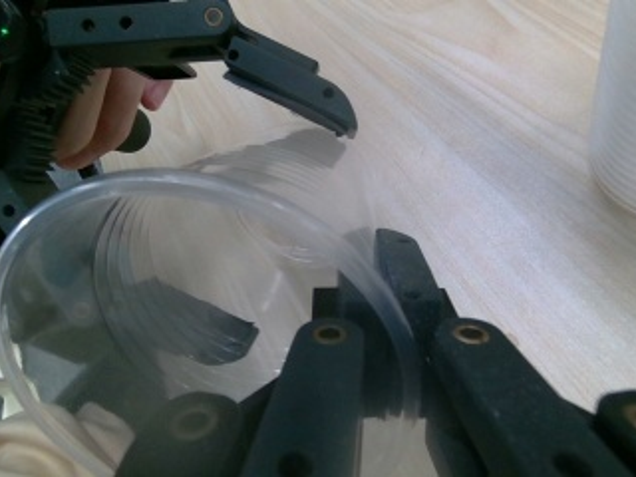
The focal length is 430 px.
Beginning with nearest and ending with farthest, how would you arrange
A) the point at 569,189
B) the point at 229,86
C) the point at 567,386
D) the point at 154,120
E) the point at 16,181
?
1. the point at 16,181
2. the point at 567,386
3. the point at 569,189
4. the point at 229,86
5. the point at 154,120

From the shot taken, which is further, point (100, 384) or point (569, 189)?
point (569, 189)

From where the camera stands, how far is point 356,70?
0.259m

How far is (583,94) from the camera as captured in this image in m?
0.189

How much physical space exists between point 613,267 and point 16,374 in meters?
0.191

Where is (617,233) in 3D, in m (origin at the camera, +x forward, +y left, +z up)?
(0.162, -0.116, 0.002)

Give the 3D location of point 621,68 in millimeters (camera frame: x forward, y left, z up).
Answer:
(124, -90, 51)

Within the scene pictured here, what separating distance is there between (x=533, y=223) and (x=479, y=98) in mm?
74

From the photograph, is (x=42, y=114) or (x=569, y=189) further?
(x=569, y=189)

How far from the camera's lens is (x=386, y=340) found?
0.080 metres

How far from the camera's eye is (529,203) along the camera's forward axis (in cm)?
18.1

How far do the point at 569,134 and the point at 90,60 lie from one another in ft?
0.609

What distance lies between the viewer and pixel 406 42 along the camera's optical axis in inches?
9.83

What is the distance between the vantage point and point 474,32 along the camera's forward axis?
0.757 feet

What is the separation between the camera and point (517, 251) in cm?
17.6

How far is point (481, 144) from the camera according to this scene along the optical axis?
202mm

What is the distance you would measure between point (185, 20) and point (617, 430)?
0.126 m

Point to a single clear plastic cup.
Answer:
[163, 299]
